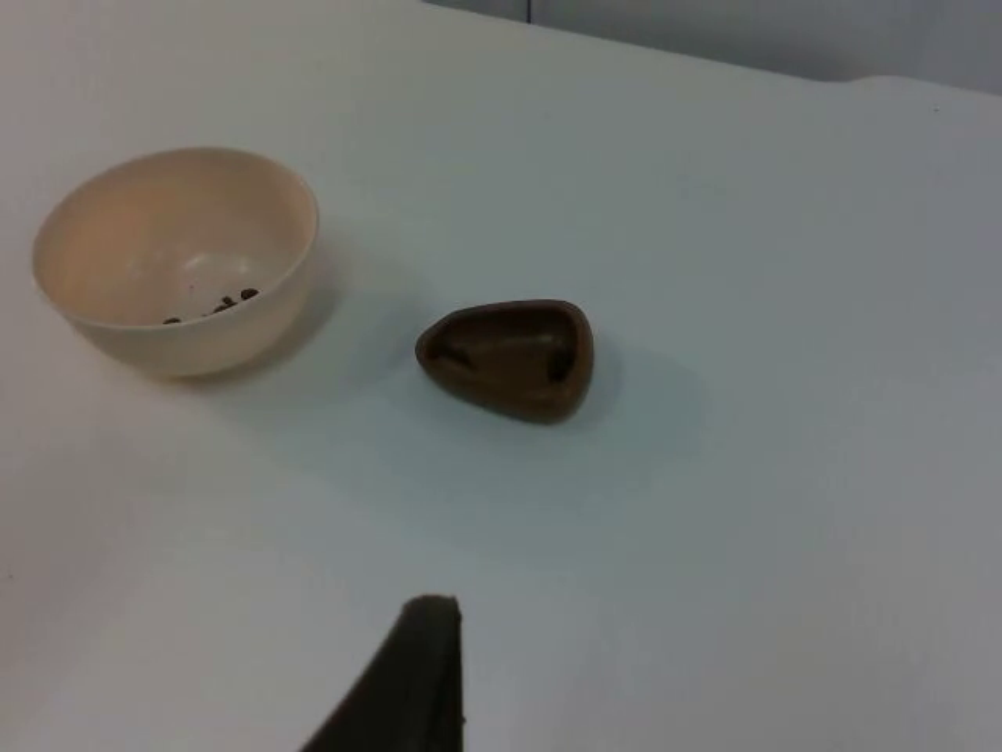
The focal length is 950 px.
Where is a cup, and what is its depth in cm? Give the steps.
Pixel: (509, 357)
Opposite edges: (417, 361), (594, 361)
Size in the image = 594 - 417 = 177 px
Physical size ≈ 9.4 cm
Distance from the camera = focal length * physical size / size in the image = 950 * 9.4 / 177 = 50.5 cm
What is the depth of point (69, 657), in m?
0.42
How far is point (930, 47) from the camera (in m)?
0.68
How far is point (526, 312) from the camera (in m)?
0.52
